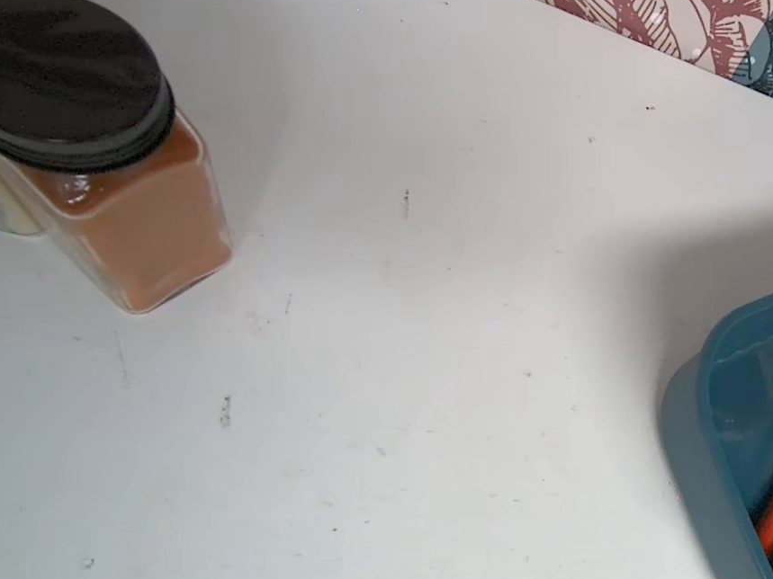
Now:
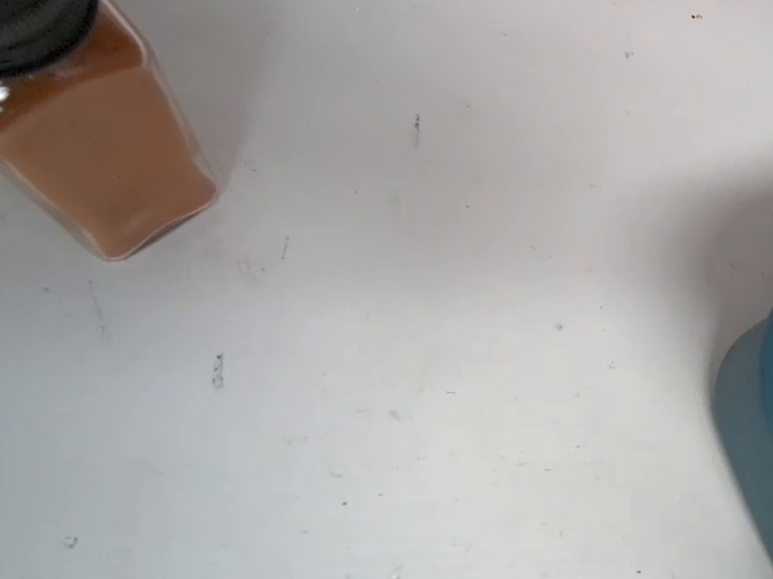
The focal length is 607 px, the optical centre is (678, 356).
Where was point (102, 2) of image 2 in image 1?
[176, 115]
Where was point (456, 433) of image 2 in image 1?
[435, 468]
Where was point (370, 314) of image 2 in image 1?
[361, 362]
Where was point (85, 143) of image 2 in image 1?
[143, 219]
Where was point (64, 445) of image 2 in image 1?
[85, 476]
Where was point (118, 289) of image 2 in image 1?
[139, 339]
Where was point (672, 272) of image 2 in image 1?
[628, 327]
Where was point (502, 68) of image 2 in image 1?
[481, 150]
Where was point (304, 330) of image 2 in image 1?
[302, 376]
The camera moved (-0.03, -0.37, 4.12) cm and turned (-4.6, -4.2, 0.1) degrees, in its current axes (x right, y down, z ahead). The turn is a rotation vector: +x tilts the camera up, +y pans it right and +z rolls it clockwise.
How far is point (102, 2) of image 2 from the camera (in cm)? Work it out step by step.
Same point in image 1: (176, 115)
Lens distortion: small, but non-square pixels can throw off triangulation
Depth ≈ 14.0 cm
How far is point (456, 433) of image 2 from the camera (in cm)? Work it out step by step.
Same point in image 1: (435, 468)
Lens distortion: small
With the camera's turn undone = (435, 468) rotated by (4.6, 4.2, -0.1) degrees = (488, 416)
Disparity in x = 488 - 456 = 32 px
Pixels from centre = 488 - 678 = -190 px
Depth = (focal length × move right - pixels from centre × move ahead) / disparity = (607 × (-0.03) - (-190) × 4.12) / 32 = (-18.21 - (-782.8)) / 32 = 764.59 / 32 = 23.9 cm
